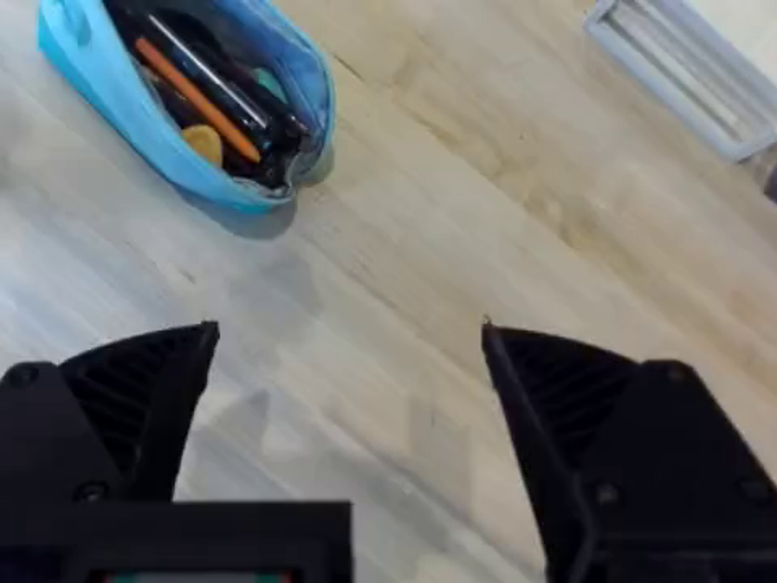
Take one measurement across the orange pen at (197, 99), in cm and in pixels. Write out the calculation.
Physical span ≈ 11.6 cm
Edge pixels: (137, 39), (259, 161)
Apparent span = √((259 − 137)² + (161 − 39)²) = 173 px
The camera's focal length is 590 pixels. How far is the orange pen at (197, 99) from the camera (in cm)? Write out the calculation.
Depth = focal length × physical span ÷ apparent span = 590 × 11.6 ÷ 173 = 39.6 cm
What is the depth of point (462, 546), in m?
0.419
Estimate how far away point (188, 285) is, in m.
0.423
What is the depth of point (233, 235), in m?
0.435
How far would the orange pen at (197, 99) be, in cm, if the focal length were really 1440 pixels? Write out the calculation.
Depth = focal length × physical span ÷ apparent span = 1440 × 11.6 ÷ 173 = 96.6 cm
